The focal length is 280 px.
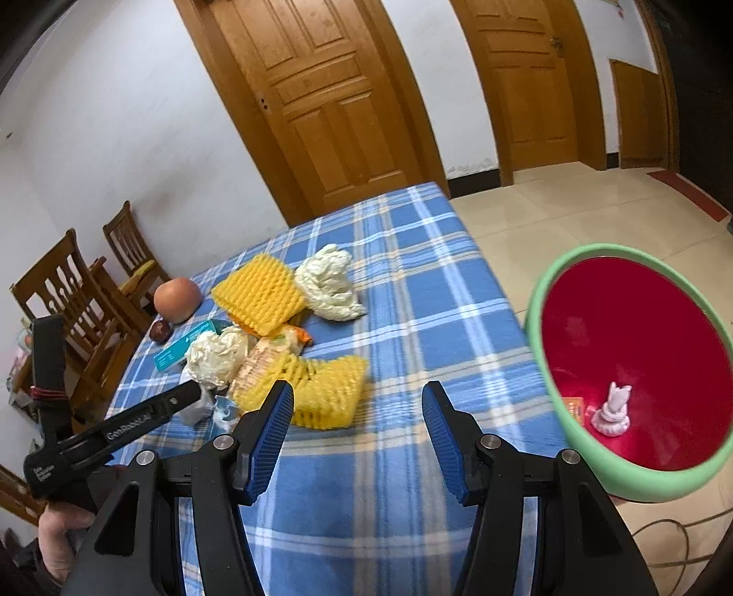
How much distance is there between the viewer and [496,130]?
1.226 m

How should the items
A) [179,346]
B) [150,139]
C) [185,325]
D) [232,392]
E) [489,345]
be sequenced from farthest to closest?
1. [150,139]
2. [185,325]
3. [179,346]
4. [232,392]
5. [489,345]

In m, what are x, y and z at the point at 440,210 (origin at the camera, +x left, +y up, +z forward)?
(-0.095, 0.123, 0.314)

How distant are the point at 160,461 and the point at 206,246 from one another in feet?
6.357

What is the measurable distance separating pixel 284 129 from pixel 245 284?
163.6 centimetres

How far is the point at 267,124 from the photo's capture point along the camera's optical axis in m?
1.374

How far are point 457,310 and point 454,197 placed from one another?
156.9 cm

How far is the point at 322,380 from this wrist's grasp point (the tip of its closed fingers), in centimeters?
4.4

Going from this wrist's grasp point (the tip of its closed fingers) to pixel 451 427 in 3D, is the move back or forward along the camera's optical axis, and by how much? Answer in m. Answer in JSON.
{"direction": "back", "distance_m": 0.046}

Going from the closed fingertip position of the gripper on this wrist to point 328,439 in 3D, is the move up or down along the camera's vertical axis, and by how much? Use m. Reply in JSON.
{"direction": "down", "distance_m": 0.044}

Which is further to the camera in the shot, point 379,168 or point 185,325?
point 379,168

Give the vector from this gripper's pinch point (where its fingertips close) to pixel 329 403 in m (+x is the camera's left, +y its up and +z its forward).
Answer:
(0.018, -0.013, 0.021)

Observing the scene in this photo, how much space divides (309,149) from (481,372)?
1753mm

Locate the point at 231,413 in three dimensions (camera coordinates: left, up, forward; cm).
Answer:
(9.0, -7.0, 17.5)

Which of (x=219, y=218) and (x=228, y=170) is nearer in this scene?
(x=228, y=170)

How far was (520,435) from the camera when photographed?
126 millimetres

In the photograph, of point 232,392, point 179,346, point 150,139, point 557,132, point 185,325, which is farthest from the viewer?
point 557,132

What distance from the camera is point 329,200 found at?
1.759 metres

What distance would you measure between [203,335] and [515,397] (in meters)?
0.229

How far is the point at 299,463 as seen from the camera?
162 mm

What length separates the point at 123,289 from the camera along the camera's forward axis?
134.8 cm

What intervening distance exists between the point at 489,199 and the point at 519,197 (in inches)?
7.07

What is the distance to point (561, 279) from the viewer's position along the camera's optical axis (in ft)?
0.681

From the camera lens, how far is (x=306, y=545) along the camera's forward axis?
0.392ft

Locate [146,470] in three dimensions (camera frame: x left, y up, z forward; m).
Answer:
(0.061, -0.045, 0.054)

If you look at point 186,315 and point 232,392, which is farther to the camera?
point 186,315

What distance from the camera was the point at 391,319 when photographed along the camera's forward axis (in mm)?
224
